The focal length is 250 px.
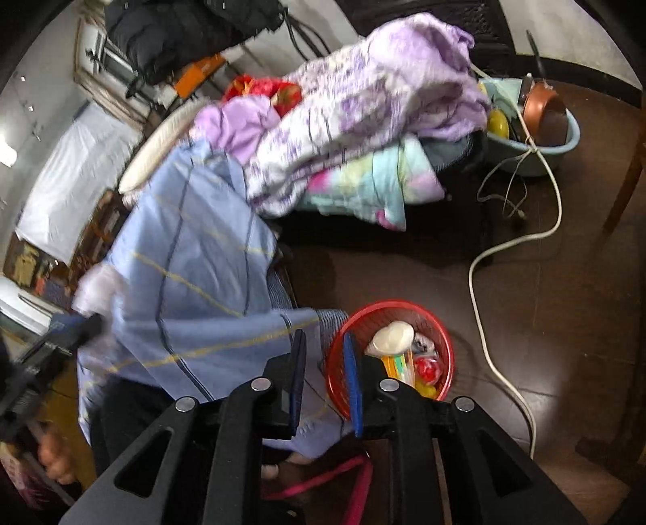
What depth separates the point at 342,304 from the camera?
0.650 meters

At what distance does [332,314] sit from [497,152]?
1.726ft

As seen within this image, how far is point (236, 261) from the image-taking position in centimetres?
44.6

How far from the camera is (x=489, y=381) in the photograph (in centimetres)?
38.5

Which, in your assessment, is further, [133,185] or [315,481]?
[133,185]

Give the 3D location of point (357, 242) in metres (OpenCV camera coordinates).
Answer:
(0.095, -0.095, 0.704)

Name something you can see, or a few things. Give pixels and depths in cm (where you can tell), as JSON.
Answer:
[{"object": "light-blue striped blanket", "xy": [194, 267], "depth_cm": 34.0}, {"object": "round red mesh waste basket", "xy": [442, 335]}]

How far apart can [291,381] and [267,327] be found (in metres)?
0.233

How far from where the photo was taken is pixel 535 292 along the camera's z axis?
38.8cm

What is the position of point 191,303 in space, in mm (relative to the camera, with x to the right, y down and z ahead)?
(-184, 38, 310)

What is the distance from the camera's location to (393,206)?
0.370 meters

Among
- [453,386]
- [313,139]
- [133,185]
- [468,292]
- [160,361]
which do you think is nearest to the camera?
[160,361]

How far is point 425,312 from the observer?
349 millimetres

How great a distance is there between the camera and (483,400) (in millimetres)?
376

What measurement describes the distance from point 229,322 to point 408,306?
0.259 meters

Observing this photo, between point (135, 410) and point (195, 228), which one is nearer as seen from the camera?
point (135, 410)

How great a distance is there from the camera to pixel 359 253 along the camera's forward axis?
2.245ft

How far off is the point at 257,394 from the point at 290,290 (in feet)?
1.869
